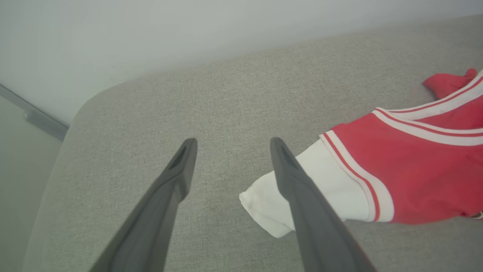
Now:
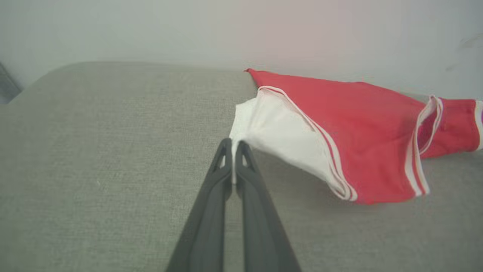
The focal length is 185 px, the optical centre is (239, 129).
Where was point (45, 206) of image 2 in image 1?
[110, 234]
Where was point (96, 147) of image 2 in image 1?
[129, 173]
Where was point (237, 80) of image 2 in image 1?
[235, 59]
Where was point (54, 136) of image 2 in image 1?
[92, 171]
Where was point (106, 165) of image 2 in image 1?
[143, 187]
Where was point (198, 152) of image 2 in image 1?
[216, 154]
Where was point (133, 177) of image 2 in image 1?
hidden
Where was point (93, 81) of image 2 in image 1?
[102, 105]
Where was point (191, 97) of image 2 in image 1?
[195, 96]
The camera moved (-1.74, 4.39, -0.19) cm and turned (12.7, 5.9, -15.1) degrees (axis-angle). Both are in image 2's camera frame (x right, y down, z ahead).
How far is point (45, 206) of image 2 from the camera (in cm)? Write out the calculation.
Match in image 1: (110, 234)
Lens distortion: too large to triangulate
Depth ≈ 16.7 cm
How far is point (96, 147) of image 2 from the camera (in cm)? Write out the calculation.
Match in image 1: (129, 173)
Lens distortion: small
Without the rotation = (129, 173) rotated by (-12.7, -5.9, 15.1) degrees = (78, 186)
Disparity in y = 186 − 147 = 39 px
Pixels from centre = 186 − 129 = 57 px
Depth = (focal length × move down − pixels from centre × move ahead) / disparity = (185 × 4.39 − 57 × (-0.19)) / 39 = (812.15 − (-10.83)) / 39 = 822.98 / 39 = 21.1 cm
